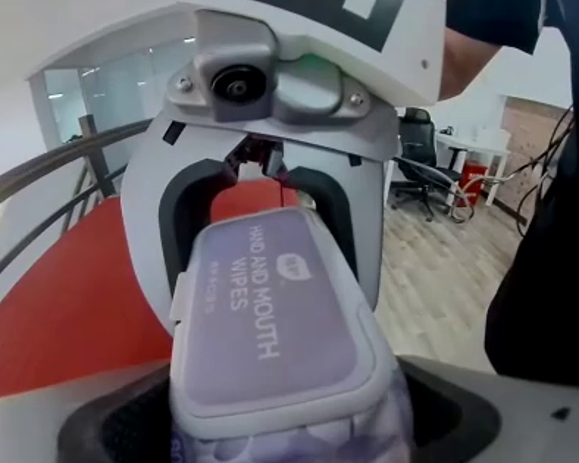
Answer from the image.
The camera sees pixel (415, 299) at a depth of 130.5 cm.
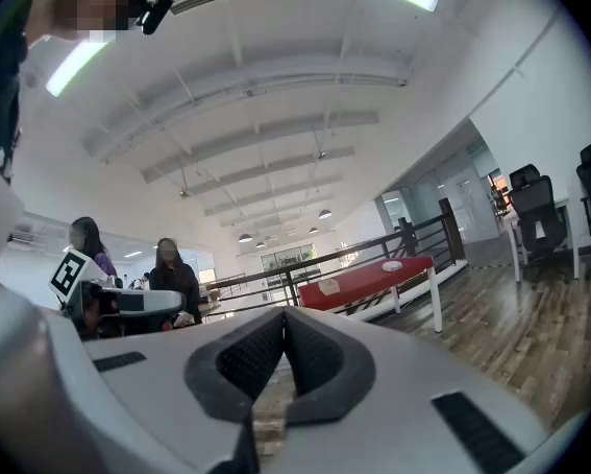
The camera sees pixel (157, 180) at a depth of 288.1 cm.
